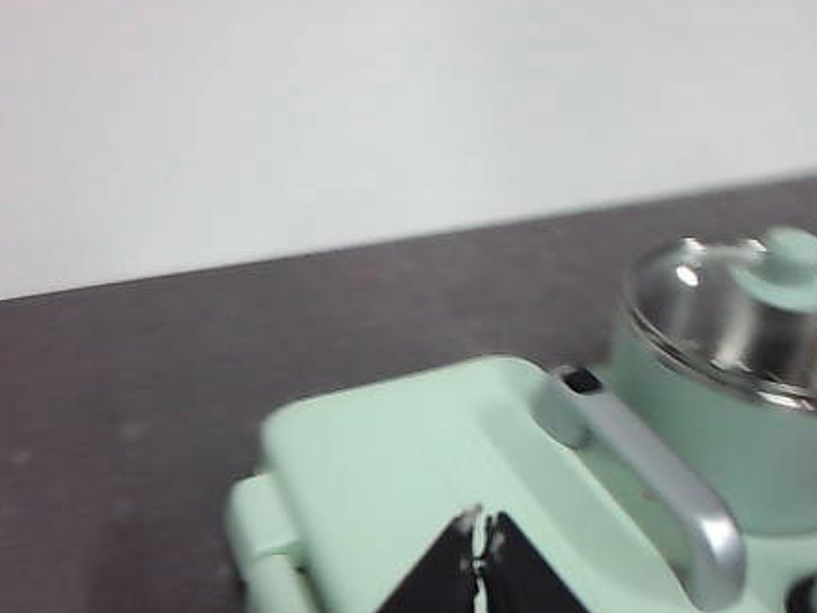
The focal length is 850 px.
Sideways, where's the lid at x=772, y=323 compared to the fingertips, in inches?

About 6.0 inches to the right, I think.

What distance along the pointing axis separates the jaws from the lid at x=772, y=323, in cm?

Roughly 31.7 centimeters ahead of the tips.

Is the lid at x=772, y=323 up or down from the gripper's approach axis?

The gripper should go down.

